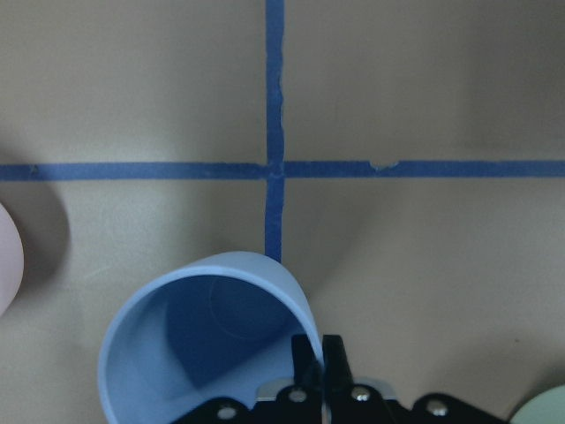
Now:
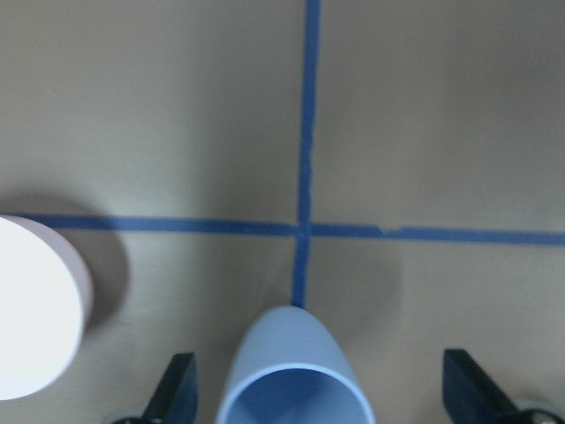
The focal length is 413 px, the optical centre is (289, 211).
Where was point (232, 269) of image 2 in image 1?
[192, 223]
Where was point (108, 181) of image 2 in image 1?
[34, 118]
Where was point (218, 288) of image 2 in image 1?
[177, 246]
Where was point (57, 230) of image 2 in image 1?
out of view
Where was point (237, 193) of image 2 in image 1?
[192, 128]
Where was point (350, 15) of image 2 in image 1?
out of view
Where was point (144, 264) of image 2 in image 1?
[86, 220]
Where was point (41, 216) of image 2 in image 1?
out of view
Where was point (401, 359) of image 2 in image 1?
[403, 326]
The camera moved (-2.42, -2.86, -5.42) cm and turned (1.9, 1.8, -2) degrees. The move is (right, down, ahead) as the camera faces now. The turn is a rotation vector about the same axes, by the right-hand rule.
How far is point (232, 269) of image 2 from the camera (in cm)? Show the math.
Match in image 1: (192, 223)
Lens distortion: small
With the camera's turn undone = (192, 223) rotated by (-1.9, -1.8, 2) degrees = (177, 233)
Parallax in x = 177 − 232 = -55 px
Pixels from centre = 177 − 289 = -112 px
Depth = (focal length × move right − pixels from centre × move ahead) / parallax = (413 × (-2.42) − (-112) × (-5.42)) / (-55) = (-999.46 − 607.04) / (-55) = -1606.5 / (-55) = 29.2 cm
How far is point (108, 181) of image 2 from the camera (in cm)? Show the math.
Match in image 1: (34, 118)
Lens distortion: small
With the camera's turn undone = (34, 118) rotated by (-1.9, -1.8, 2) degrees = (21, 121)
Parallax in x = 21 − 108 = -87 px
Pixels from centre = 21 − 289 = -268 px
Depth = (focal length × move right − pixels from centre × move ahead) / parallax = (413 × (-2.42) − (-268) × (-5.42)) / (-87) = (-999.46 − 1452.56) / (-87) = -2452.02 / (-87) = 28.2 cm
